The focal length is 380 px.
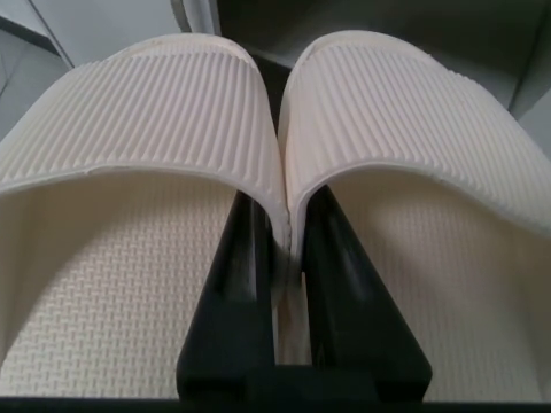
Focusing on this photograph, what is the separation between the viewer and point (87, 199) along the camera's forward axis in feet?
0.554

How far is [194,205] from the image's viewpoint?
17.6cm

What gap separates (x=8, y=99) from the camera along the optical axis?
1337 millimetres

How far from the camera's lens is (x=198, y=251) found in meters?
0.169

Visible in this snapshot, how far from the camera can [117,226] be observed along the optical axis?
16.9 centimetres

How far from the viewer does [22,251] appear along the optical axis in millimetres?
152
